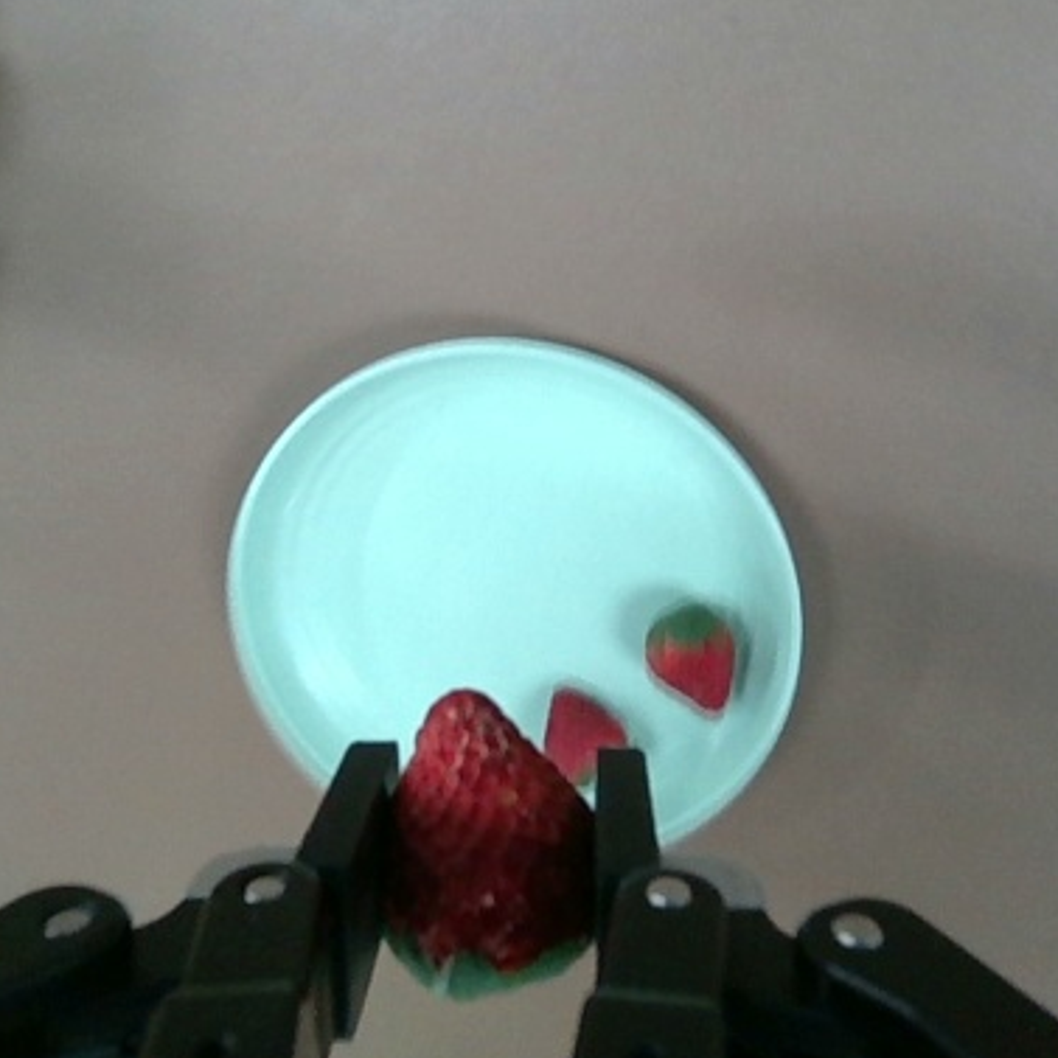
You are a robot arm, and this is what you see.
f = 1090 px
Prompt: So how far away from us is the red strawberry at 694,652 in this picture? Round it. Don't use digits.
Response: Fourteen inches

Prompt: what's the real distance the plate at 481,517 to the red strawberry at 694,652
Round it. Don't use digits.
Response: Three inches

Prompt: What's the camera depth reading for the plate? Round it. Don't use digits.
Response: Fifteen inches

